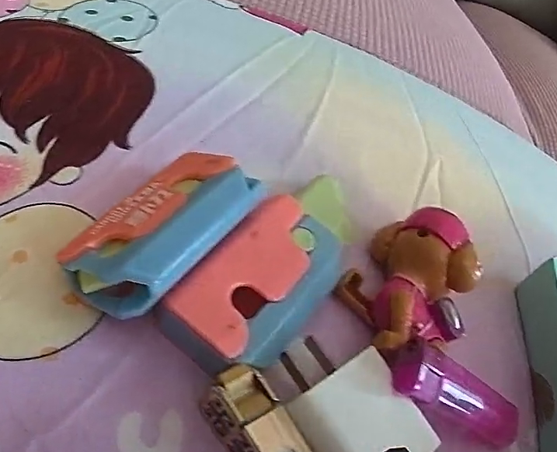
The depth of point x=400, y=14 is 17.8 inches.
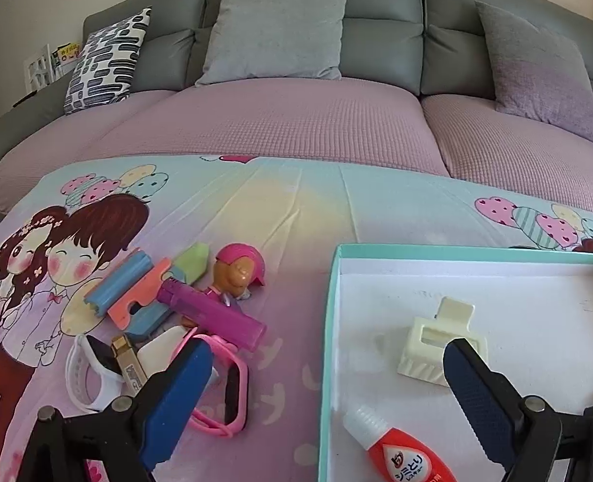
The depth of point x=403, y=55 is 28.8 inches.
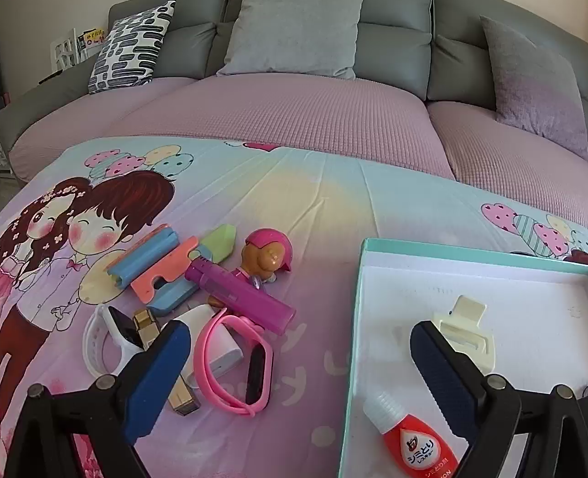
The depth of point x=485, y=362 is 5.0 inches.
